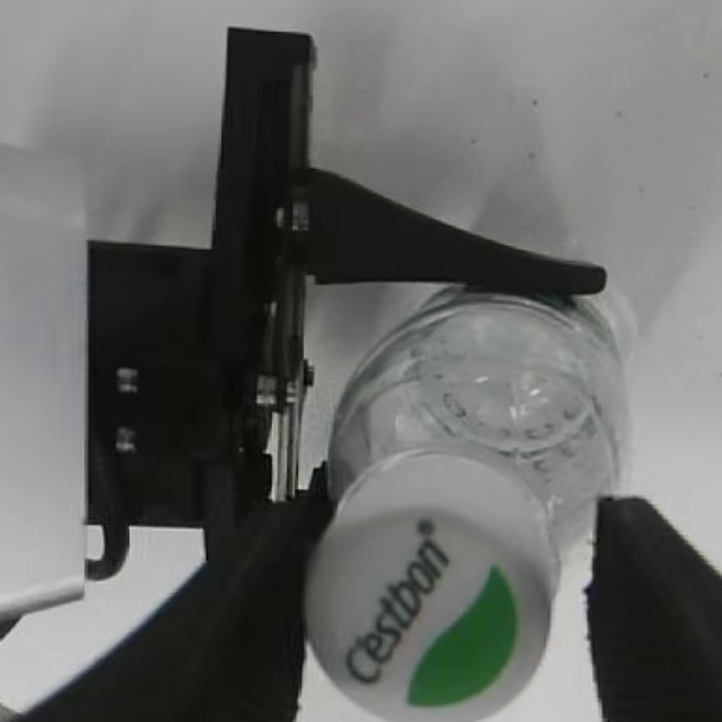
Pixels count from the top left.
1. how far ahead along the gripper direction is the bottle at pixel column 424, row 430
0.048 metres
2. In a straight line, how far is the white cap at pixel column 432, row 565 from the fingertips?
0.009 metres
